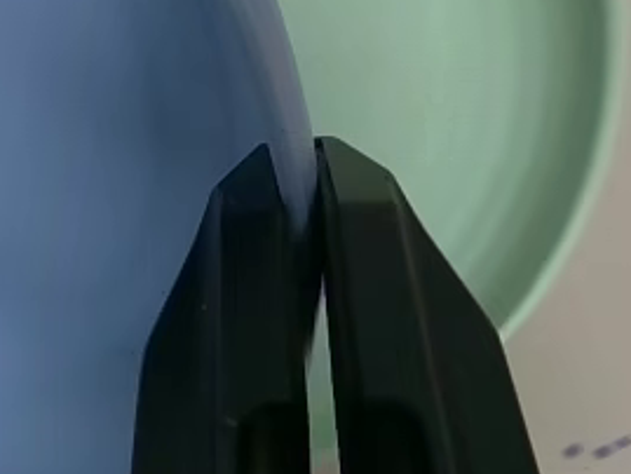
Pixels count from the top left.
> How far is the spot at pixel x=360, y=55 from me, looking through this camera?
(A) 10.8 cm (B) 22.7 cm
B
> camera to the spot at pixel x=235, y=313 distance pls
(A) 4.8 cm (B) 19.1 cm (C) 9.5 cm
C
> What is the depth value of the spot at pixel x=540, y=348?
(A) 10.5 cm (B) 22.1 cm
B
